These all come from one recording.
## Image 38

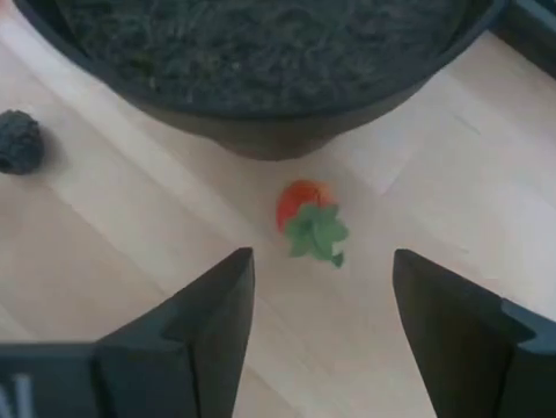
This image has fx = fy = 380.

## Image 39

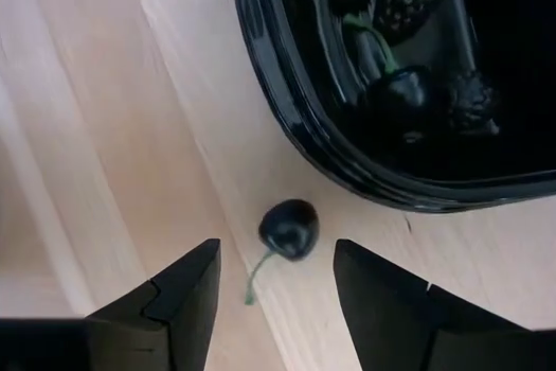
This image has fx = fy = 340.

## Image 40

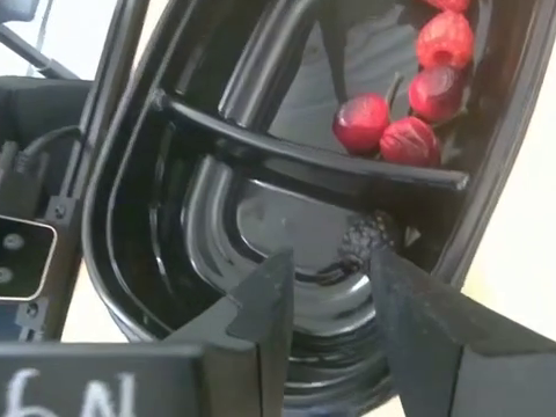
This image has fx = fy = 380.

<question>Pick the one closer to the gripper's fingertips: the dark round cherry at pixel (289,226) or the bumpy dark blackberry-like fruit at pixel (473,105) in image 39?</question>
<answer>the dark round cherry</answer>
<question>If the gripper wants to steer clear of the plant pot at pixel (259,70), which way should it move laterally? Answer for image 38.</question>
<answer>right</answer>
